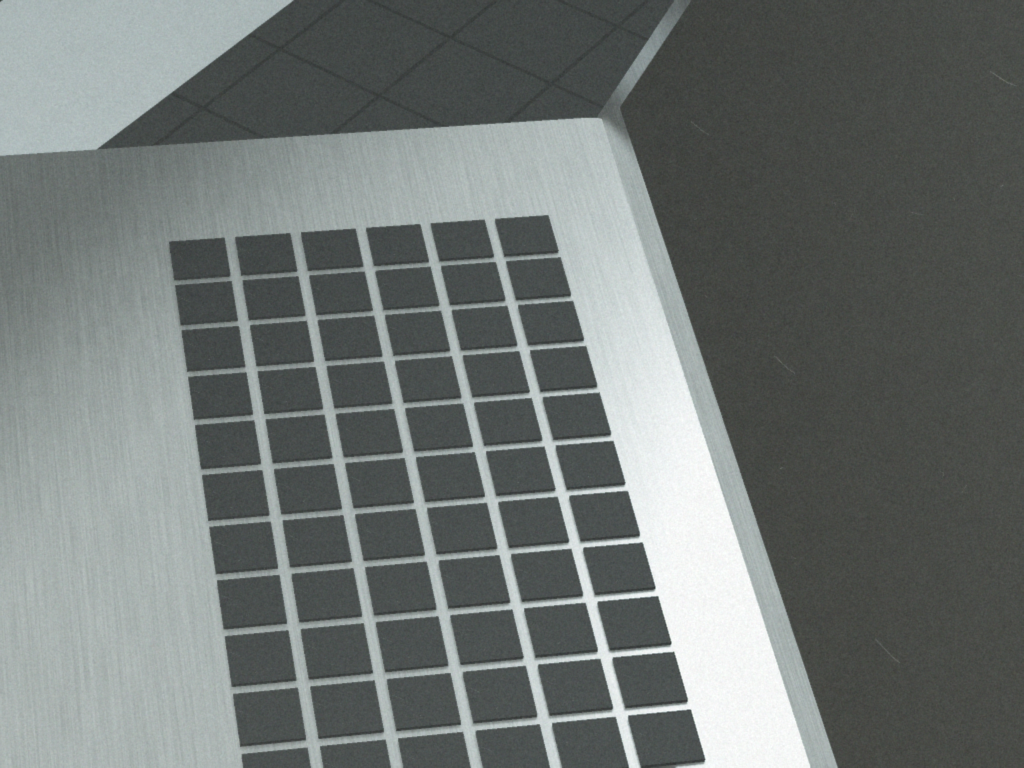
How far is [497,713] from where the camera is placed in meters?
0.705

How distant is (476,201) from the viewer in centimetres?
84.8

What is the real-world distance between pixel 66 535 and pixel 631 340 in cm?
17.0

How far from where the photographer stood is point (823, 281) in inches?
29.41

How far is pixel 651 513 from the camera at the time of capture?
0.759 m

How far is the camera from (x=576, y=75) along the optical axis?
0.916 meters

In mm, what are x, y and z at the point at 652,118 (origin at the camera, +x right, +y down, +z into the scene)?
(42, -78, 851)

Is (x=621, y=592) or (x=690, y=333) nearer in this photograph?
(x=621, y=592)

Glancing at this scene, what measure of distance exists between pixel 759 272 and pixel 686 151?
6.6 centimetres

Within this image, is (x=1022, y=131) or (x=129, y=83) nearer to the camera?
(x=1022, y=131)

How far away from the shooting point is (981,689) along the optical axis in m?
0.647

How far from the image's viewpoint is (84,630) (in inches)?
28.25

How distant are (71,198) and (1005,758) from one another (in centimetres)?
34.1

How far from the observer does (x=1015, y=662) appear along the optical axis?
2.097 feet

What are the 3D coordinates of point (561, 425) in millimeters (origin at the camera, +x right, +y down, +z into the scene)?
(13, 11, 780)

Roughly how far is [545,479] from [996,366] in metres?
0.142

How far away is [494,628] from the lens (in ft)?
2.378

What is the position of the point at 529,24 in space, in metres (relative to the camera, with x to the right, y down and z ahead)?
(0.006, -0.117, 0.934)

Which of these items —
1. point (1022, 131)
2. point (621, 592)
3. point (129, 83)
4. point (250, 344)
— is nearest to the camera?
point (1022, 131)

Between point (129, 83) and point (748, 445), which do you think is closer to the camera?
point (748, 445)

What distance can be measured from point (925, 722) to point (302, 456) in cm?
19.2

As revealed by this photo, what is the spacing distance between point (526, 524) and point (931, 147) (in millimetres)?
143

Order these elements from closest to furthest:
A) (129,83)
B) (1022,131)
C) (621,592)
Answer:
(1022,131) → (621,592) → (129,83)
